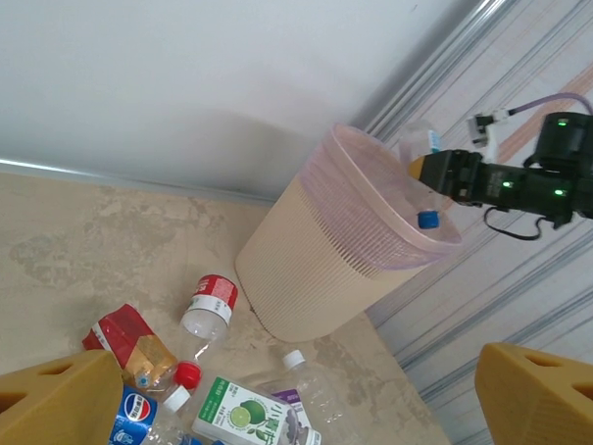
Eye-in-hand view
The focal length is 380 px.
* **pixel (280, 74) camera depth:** 30.3 inches.
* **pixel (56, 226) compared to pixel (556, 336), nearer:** Pixel (56, 226).
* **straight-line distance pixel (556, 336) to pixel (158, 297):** 27.8 inches.
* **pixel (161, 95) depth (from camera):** 26.5 inches.
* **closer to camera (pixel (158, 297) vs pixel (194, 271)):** Pixel (158, 297).
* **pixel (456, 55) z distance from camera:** 33.3 inches.
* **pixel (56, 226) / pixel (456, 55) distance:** 33.4 inches.
